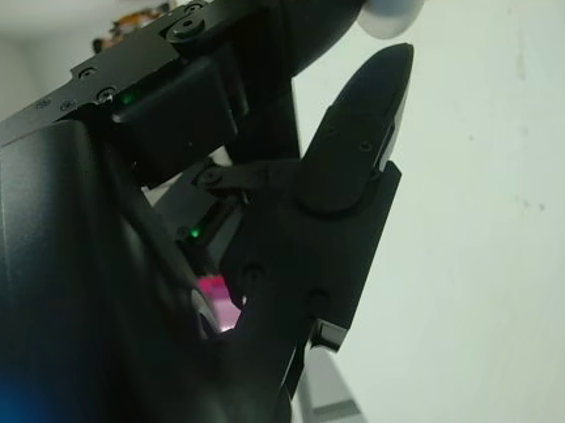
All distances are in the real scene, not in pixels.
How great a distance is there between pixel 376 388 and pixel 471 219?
0.379 m

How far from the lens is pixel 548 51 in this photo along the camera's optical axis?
0.636ft

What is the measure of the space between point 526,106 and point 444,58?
0.224ft

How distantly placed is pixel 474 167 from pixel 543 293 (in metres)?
0.082

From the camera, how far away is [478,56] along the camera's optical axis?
23.6 centimetres

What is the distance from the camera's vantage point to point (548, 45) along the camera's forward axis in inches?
7.59

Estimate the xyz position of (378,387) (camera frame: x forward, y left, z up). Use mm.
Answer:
(555, -131, -244)

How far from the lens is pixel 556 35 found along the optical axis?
18.8 cm

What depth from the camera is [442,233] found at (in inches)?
12.43

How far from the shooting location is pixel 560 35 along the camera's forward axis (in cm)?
18.5

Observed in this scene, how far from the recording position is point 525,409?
0.276m

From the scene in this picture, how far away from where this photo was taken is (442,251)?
32.2cm

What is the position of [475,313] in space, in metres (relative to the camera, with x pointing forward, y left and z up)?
(0.303, -0.138, -0.075)

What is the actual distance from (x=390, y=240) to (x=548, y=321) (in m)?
0.174

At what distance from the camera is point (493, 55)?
8.84 inches

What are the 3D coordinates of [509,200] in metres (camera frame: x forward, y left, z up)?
(0.243, -0.128, 0.006)
